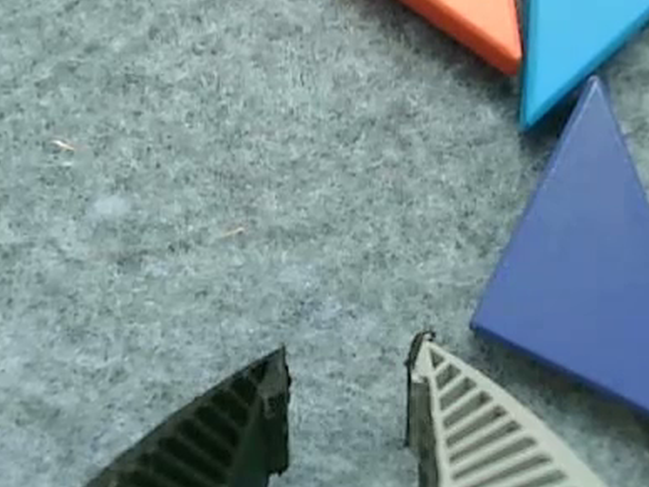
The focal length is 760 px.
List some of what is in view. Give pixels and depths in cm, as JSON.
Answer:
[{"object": "dark blue triangle", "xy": [606, 288], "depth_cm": 12.3}]

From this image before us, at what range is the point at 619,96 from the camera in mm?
137

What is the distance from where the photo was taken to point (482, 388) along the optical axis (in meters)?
0.109

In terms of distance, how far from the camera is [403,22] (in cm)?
14.4

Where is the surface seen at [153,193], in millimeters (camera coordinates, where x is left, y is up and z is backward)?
(33, 9, -146)

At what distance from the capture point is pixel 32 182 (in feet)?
0.492

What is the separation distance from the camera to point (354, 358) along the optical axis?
0.137 metres

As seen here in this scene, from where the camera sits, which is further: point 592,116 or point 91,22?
point 91,22

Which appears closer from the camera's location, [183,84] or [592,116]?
[592,116]

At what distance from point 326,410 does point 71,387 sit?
4.9 centimetres

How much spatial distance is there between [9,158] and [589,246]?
11.0 cm

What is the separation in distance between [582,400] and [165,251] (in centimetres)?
8.1

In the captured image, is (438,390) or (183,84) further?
(183,84)

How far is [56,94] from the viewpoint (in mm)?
151

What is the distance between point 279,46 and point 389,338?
0.195 feet

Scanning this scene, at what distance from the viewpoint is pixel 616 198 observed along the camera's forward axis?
125mm

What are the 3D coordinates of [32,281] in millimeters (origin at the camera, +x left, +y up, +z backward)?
(57, -7, -147)

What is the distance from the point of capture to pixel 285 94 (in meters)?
0.145
